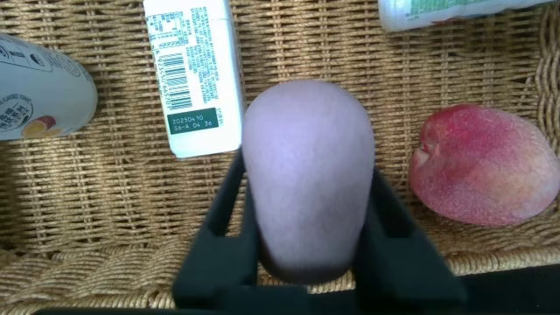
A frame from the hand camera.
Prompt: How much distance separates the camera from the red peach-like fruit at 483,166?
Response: 14.0 centimeters

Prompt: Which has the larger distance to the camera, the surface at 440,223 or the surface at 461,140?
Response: the surface at 440,223

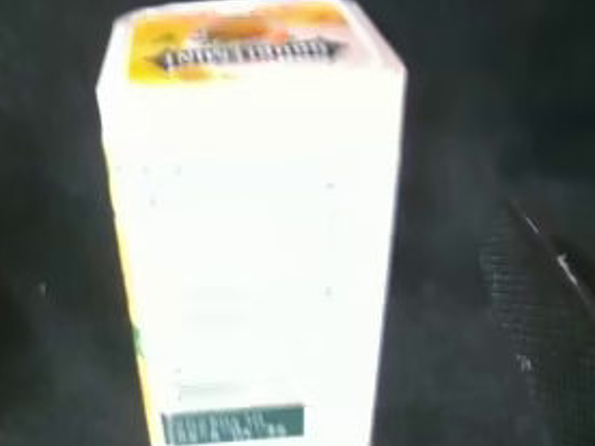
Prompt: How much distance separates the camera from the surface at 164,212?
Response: 9.4 centimeters

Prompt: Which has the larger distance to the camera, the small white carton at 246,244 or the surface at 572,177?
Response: the surface at 572,177

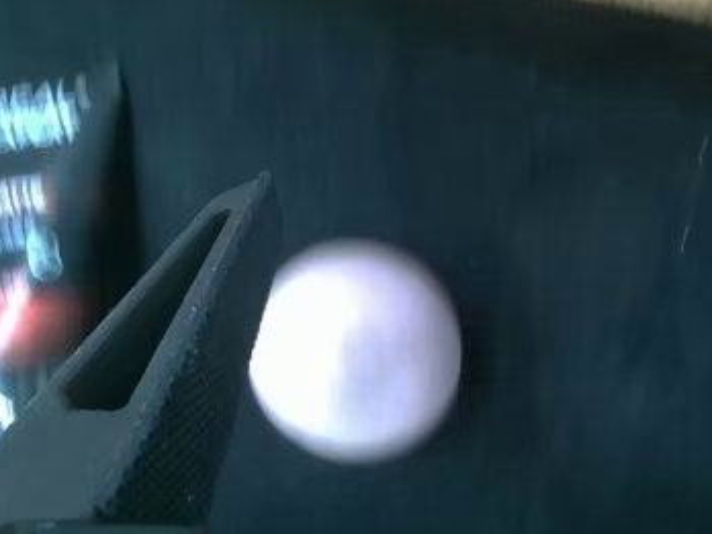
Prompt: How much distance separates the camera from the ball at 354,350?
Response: 20.2 centimeters

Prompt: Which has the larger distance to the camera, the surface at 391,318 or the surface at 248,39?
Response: the surface at 248,39

